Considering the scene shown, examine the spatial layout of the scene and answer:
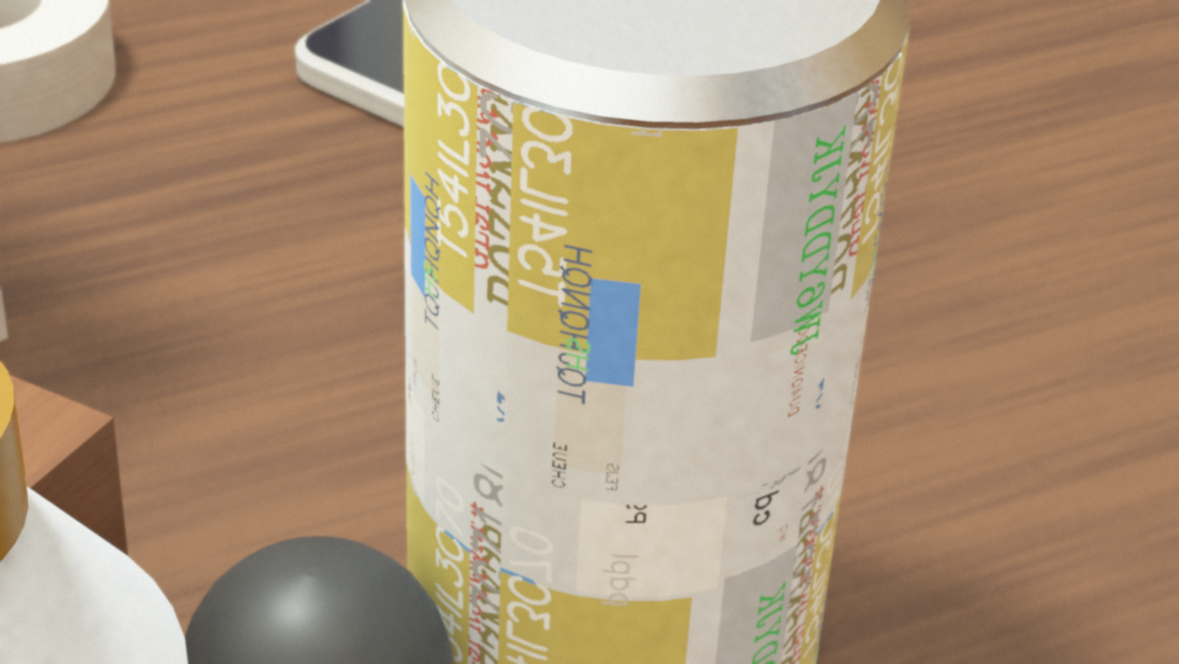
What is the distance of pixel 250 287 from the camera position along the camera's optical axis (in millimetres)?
432

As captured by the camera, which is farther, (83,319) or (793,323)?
(83,319)

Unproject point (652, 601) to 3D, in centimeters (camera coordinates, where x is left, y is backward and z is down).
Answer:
(-0.9, -30.7, 3.8)

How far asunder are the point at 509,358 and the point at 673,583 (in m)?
0.042

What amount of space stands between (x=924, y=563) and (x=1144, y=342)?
8.4 centimetres

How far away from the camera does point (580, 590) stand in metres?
0.306

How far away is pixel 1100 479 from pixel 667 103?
167mm

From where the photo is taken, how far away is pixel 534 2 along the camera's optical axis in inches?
10.81

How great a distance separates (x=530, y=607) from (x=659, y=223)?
0.069 meters

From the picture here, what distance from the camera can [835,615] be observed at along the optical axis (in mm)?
364

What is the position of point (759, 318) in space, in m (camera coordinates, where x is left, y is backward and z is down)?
(-0.022, -0.282, -0.002)

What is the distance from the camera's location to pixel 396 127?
483 mm

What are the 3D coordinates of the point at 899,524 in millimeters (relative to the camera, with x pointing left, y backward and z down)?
(-54, -384, 34)

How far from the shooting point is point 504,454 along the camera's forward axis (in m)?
0.298

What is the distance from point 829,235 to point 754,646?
7.0 centimetres

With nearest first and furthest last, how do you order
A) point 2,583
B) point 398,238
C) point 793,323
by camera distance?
point 2,583 → point 793,323 → point 398,238

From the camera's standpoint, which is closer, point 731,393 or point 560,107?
point 560,107

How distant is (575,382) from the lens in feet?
0.935

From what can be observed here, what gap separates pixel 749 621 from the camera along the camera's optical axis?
12.45 inches

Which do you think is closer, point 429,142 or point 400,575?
point 429,142

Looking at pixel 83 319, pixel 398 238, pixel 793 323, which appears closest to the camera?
pixel 793 323

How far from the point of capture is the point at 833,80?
0.268 metres

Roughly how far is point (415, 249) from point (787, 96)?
6.0 centimetres
